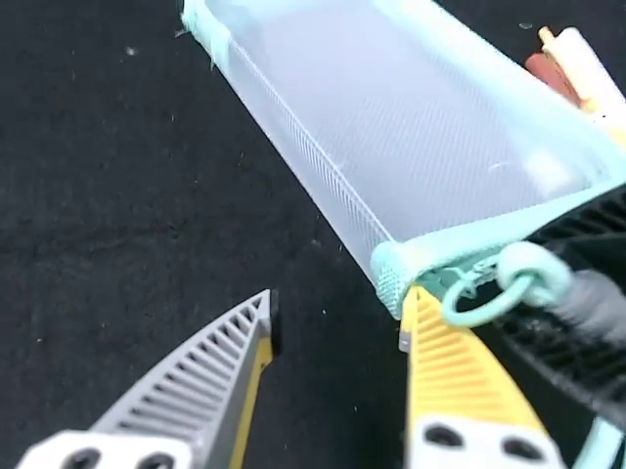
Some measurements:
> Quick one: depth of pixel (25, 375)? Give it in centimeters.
17.1 centimeters
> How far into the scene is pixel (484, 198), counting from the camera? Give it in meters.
0.197 meters
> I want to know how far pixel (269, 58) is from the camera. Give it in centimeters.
24.7 centimeters
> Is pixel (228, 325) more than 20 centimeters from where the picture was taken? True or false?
false
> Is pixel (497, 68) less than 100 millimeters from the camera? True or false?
false
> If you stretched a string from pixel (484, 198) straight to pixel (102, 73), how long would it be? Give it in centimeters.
20.9 centimeters
